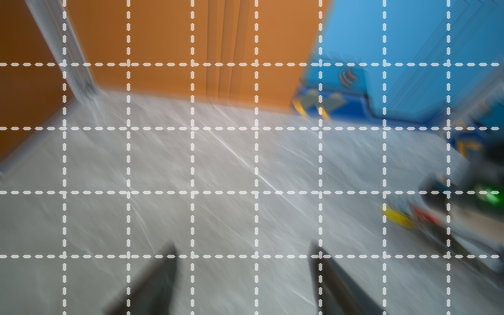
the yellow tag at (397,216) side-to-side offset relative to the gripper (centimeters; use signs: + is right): 30.4
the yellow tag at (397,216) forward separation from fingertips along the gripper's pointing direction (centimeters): 19.6
